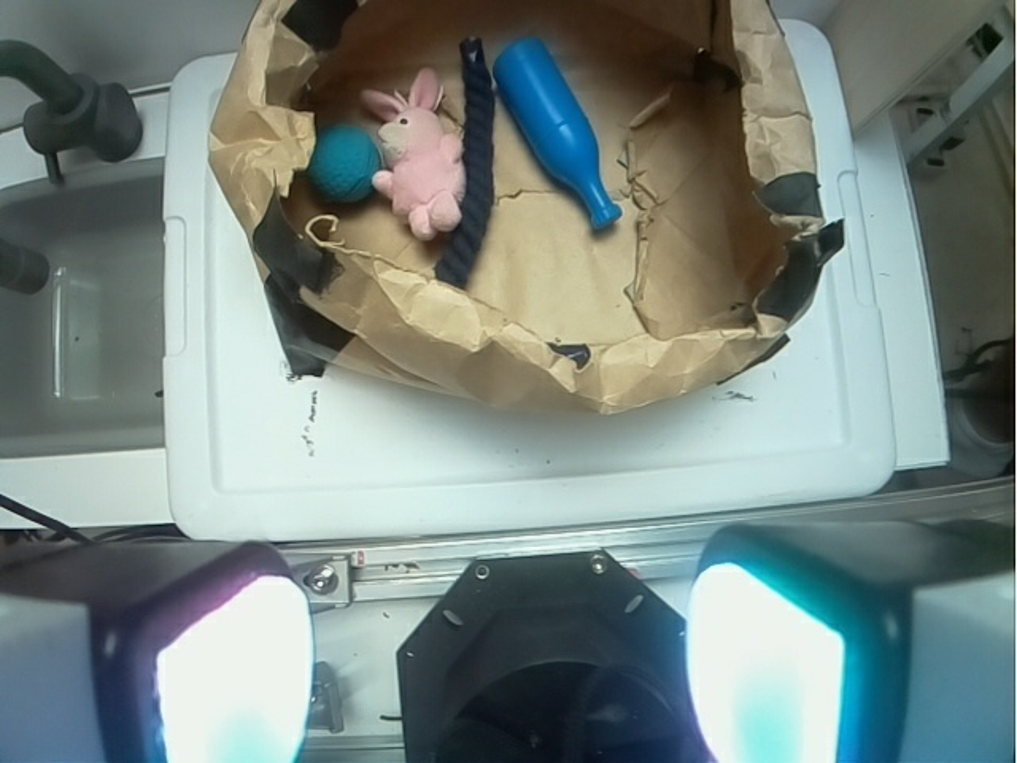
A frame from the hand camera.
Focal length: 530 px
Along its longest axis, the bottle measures 11.3 cm.
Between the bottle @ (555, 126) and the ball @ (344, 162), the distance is 11.4 cm.
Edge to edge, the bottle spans 3.4 cm.
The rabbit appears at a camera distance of 26.7 cm.
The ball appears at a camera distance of 26.7 cm.
